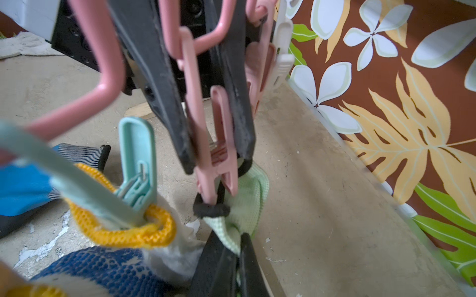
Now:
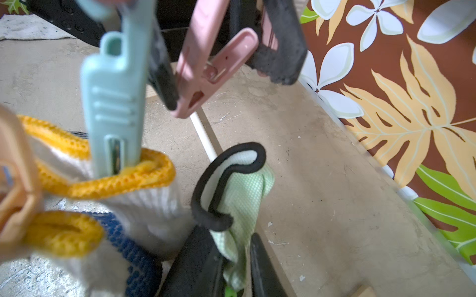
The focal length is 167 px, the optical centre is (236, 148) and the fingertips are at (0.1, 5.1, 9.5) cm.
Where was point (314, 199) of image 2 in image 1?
[312, 215]
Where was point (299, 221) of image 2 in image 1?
[296, 238]
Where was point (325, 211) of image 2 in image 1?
[323, 228]
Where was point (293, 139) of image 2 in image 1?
[292, 154]
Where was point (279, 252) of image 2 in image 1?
[276, 270]
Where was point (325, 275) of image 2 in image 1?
[322, 294]
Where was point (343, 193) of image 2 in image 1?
[341, 210]
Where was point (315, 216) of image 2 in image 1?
[313, 233]
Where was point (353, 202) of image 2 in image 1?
[351, 219]
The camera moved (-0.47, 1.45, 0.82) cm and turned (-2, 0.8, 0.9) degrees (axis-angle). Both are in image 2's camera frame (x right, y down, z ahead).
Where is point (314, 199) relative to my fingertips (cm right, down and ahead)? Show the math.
In image 1: (312, 215)
Lens distortion: small
Without the rotation = (312, 215) rotated by (2, -0.8, -0.9) degrees = (309, 207)
Shift in y = 207 - 199 = 8 px, too small to triangulate
Estimated depth: about 27.1 cm
Right of the camera: about 12.6 cm
Down from the camera: about 7.7 cm
From the fingertips = (right, down, depth) - fingertips = (12.6, 7.7, 27.1) - (0.1, 5.1, 9.5) = (12.5, 2.6, 17.6) cm
Is that point where the fingertips would close? no
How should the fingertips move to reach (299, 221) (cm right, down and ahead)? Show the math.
In image 1: (296, 238)
Lens distortion: small
Without the rotation = (296, 238) rotated by (2, -0.8, -0.9) degrees = (294, 229)
Shift in y = 229 - 221 = 8 px, too small to triangulate
Estimated depth: about 25.2 cm
Right of the camera: about 9.4 cm
Down from the camera: about 10.3 cm
From the fingertips = (right, down, depth) - fingertips = (9.4, 10.3, 25.2) - (0.1, 5.1, 9.5) = (9.3, 5.2, 15.7) cm
Is that point where the fingertips would close? no
